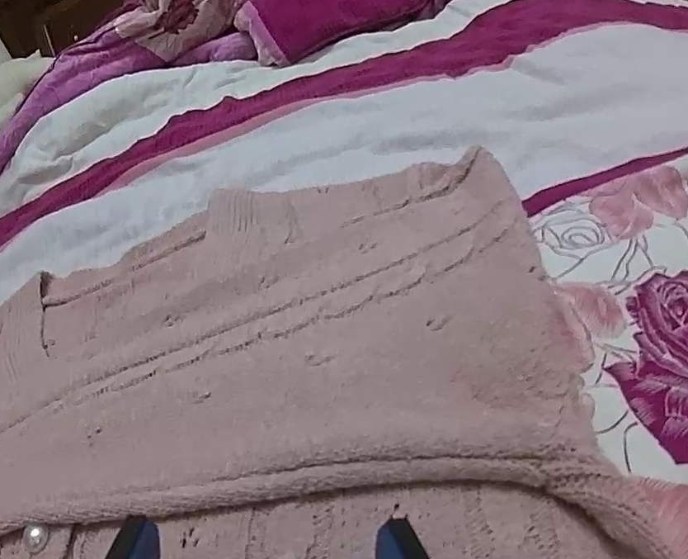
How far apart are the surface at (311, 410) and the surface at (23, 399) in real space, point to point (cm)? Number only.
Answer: 17.4
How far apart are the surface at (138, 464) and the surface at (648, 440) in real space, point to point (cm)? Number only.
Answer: 18.9
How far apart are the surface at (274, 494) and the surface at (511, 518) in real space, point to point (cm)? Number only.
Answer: 7.6
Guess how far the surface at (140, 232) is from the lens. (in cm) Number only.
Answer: 34.9
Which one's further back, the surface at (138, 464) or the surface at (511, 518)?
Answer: surface at (138, 464)
